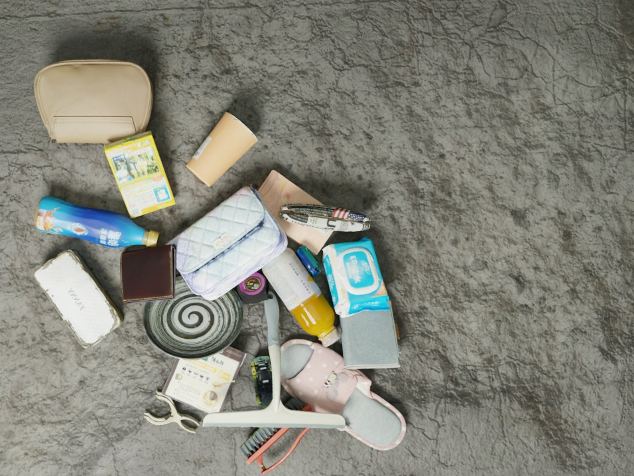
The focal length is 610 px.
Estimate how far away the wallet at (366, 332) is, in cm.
110.1
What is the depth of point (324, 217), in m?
1.05
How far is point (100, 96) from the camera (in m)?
1.04
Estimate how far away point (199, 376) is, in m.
1.06
